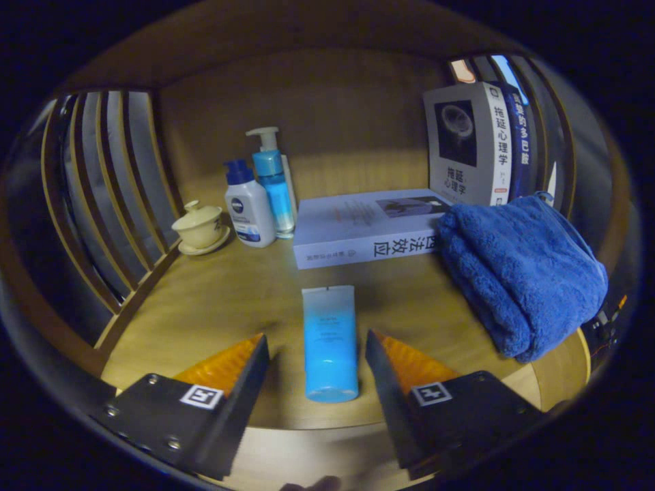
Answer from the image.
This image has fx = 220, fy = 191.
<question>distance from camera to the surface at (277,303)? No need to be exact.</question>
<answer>Around 19 cm.</answer>
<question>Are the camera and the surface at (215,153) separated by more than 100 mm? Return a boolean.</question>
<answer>true</answer>
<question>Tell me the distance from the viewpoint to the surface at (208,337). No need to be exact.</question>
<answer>About 16 cm.</answer>
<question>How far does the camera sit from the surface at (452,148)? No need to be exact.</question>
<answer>Maybe 25 cm.</answer>
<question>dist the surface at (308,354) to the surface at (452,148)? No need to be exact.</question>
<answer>That's roughly 33 cm.</answer>
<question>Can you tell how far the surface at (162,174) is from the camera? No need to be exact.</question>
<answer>Estimated at 27 cm.</answer>
